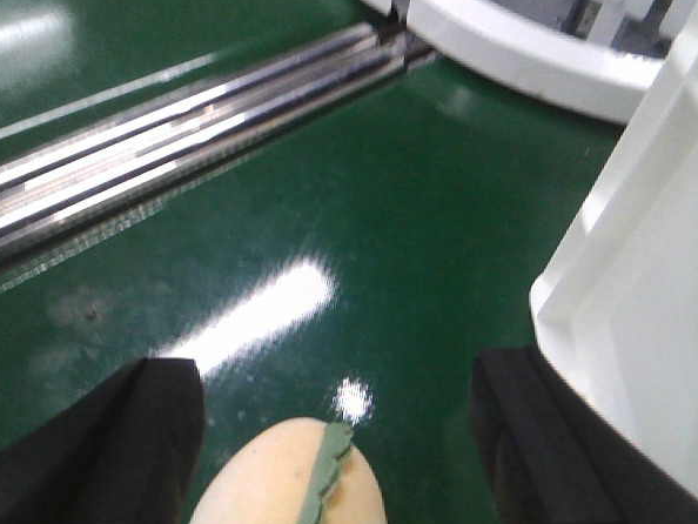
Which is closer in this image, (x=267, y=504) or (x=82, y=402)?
(x=82, y=402)

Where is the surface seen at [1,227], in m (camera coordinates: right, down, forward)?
(-0.212, -0.021, 0.351)

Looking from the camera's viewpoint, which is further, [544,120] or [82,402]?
[544,120]

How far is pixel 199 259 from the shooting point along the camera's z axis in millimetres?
346

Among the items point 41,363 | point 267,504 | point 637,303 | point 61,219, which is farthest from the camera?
point 61,219

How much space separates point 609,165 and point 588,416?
18.6 cm

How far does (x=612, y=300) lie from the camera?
0.27 metres

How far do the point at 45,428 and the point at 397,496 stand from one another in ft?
0.73

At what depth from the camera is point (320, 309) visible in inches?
13.02

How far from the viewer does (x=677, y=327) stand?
0.726 feet

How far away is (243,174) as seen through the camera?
386 mm

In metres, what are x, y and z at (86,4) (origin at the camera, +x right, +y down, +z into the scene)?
(-0.223, -0.220, 0.484)

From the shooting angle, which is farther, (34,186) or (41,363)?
(34,186)

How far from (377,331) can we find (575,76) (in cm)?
23.6

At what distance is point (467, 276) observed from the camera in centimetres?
34.8

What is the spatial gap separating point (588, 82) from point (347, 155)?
177mm

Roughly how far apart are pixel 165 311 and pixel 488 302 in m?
0.18

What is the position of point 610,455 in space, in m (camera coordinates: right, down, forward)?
(0.034, 0.025, 0.078)

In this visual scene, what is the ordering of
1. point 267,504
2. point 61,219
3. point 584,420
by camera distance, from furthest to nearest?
point 61,219 > point 267,504 > point 584,420

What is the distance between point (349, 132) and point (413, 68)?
0.09m

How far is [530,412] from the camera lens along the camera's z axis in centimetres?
8.7

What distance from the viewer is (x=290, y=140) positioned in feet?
1.33

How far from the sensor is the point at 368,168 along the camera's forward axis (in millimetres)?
393
